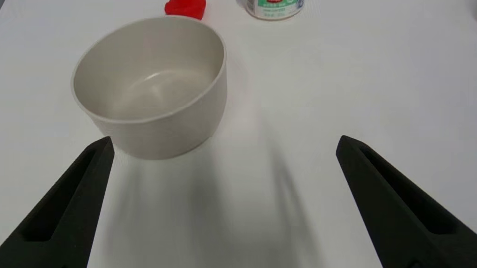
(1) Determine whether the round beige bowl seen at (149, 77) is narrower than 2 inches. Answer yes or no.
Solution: no
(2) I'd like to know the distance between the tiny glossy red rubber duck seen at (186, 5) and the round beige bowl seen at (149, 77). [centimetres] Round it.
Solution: About 10 centimetres, straight-line.
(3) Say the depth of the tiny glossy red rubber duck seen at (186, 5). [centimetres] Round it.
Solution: About 31 centimetres from the camera.
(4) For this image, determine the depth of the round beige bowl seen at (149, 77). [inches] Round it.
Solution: It's 11 inches away.
